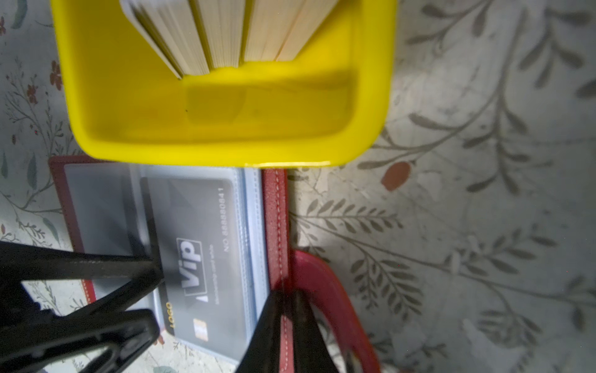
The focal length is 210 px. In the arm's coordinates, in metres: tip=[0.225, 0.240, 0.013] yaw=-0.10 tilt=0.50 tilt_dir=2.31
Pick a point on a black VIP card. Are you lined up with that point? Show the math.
Black VIP card: at (193, 226)
Spot straight below the gripper: (285, 301)
Gap right in the image ≈ -0.043 m
Gap up in the image ≈ 0.031 m
Image right, in the arm's axes = (cos(yaw), sin(yaw)) = (cos(-0.10), sin(-0.10)) = (0.995, -0.100)
Image up, in the arm's axes = (-sin(yaw), cos(yaw)) = (0.100, 0.995)
Move = gap right × image right + gap up × image up = -0.043 × (0.995, -0.100) + 0.031 × (0.100, 0.995) = (-0.040, 0.035) m
Goal = tip + move = (0.225, 0.240) + (-0.040, 0.035) = (0.185, 0.275) m
Length of the move = √((-0.040)² + 0.035²) = 0.053 m
Lined up (within 0.02 m)? 0.053 ≥ 0.02, so no
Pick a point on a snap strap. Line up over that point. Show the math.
Snap strap: at (326, 284)
Spot straight below the gripper: (285, 301)
Gap right in the image ≈ 0.018 m
Gap up in the image ≈ 0.013 m
Image right, in the arm's axes = (cos(yaw), sin(yaw)) = (cos(-0.10), sin(-0.10)) = (0.995, -0.100)
Image up, in the arm's axes = (-sin(yaw), cos(yaw)) = (0.100, 0.995)
Move = gap right × image right + gap up × image up = 0.018 × (0.995, -0.100) + 0.013 × (0.100, 0.995) = (0.019, 0.011) m
Goal = tip + move = (0.225, 0.240) + (0.019, 0.011) = (0.244, 0.251) m
Length of the move = √(0.019² + 0.011²) = 0.022 m
Already lined up (within 0.02 m)? 0.022 ≥ 0.02, so no
